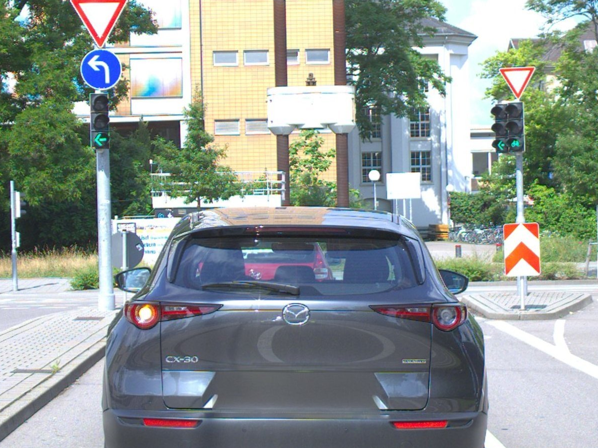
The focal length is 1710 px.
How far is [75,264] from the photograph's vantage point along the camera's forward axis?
202 ft

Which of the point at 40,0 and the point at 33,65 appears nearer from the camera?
the point at 33,65

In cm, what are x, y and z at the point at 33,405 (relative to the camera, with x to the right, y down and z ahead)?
(-192, 130, 1237)

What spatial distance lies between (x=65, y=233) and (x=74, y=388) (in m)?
56.6

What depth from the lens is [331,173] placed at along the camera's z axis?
78.3 meters

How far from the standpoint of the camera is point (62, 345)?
1788 cm

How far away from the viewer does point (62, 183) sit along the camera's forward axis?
6435 cm

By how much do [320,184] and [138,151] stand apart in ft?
27.7

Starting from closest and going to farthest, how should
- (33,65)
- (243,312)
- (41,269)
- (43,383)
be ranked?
(243,312)
(43,383)
(41,269)
(33,65)

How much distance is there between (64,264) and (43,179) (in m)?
3.95

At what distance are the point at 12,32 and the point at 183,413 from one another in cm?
5722

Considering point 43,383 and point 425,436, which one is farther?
point 43,383

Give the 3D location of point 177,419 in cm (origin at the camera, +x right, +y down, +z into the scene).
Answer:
(-52, 82, 725)

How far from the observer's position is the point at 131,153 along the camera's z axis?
7093cm

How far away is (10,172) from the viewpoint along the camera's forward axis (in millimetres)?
62999

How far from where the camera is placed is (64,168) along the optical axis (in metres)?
64.5

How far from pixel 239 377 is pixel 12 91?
58662 mm

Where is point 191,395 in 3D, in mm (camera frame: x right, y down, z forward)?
(-463, 732, 7368)

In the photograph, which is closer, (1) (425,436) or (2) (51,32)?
(1) (425,436)

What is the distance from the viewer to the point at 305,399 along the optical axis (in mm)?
7338

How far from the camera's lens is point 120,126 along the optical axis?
2873 inches

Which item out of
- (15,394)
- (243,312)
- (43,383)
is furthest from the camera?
(43,383)

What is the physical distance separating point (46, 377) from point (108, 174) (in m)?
51.2
